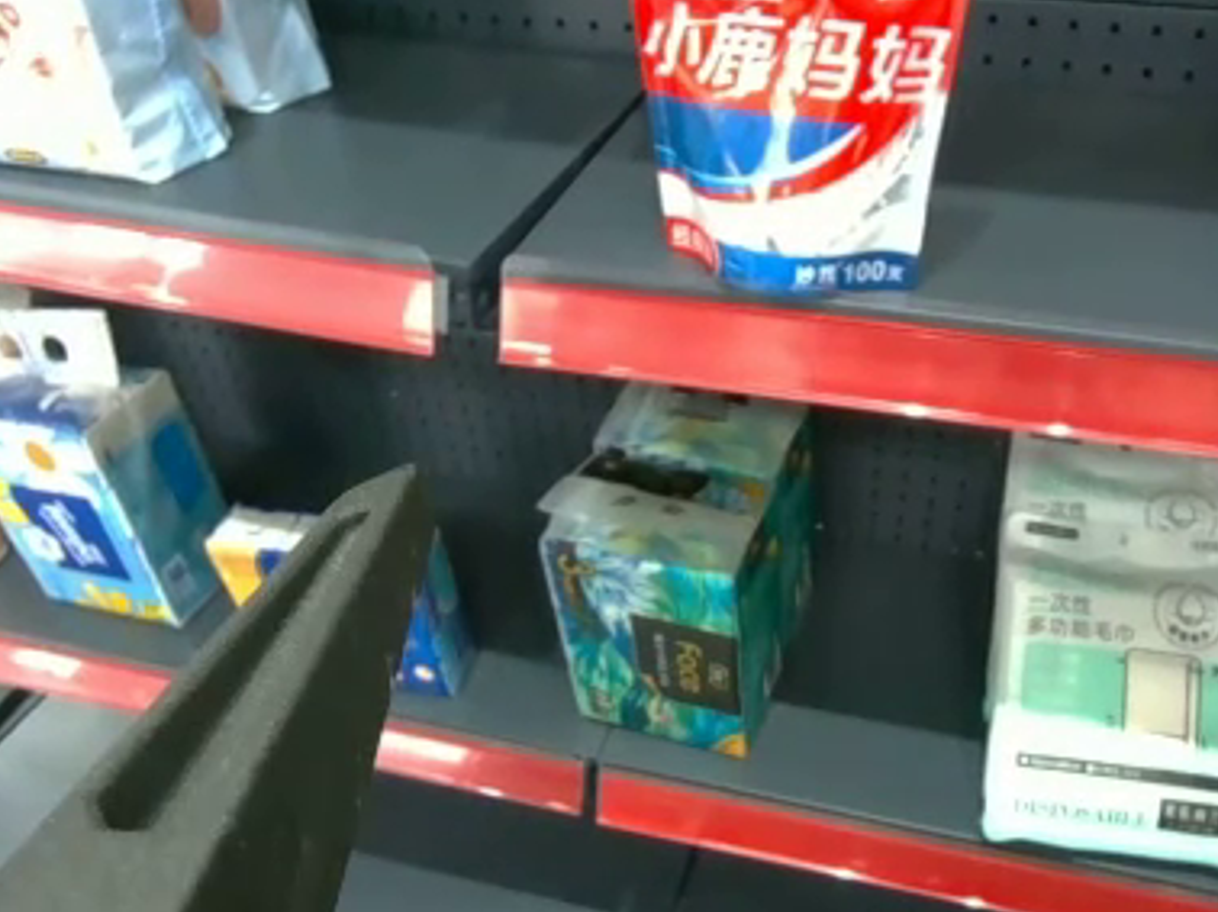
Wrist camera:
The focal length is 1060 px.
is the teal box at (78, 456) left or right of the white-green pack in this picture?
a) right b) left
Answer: b
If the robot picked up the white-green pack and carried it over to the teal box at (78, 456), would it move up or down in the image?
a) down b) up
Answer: b
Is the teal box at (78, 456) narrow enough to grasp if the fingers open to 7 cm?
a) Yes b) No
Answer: b
